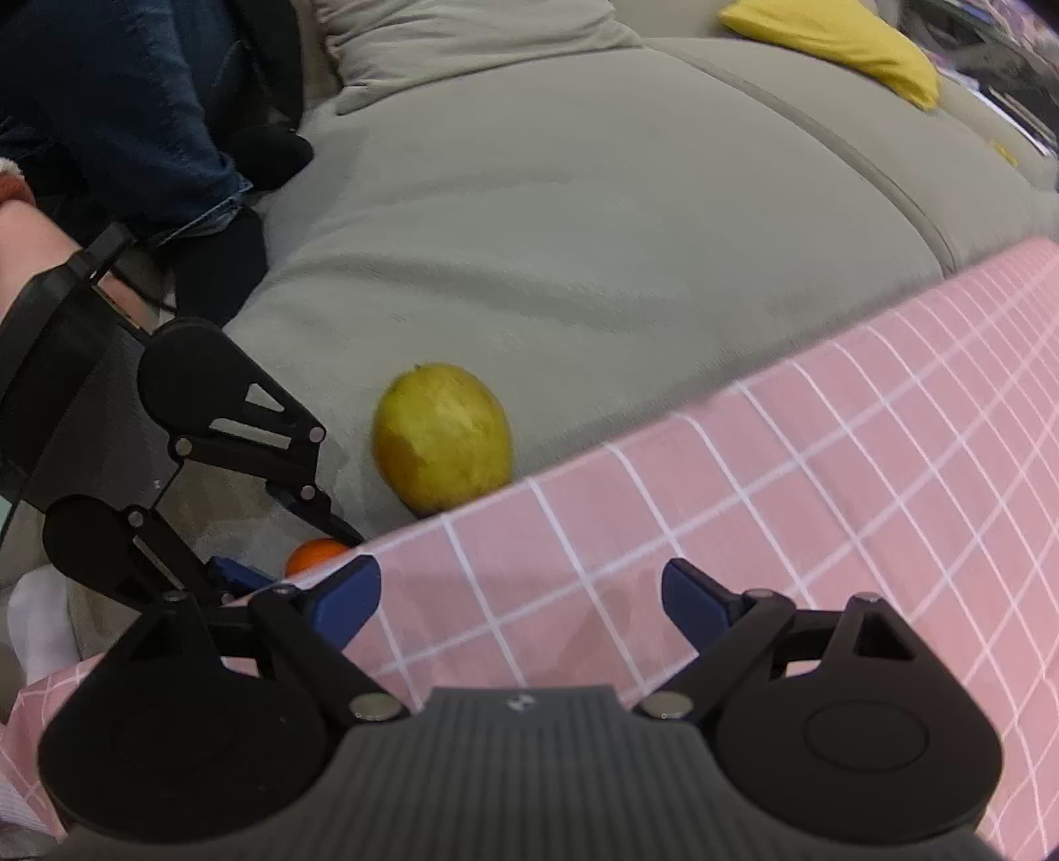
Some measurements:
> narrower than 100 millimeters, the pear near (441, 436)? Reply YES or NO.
YES
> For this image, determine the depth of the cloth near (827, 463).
206 millimeters
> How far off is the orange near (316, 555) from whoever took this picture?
204 millimeters
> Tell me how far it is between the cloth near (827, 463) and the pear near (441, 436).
180 millimeters
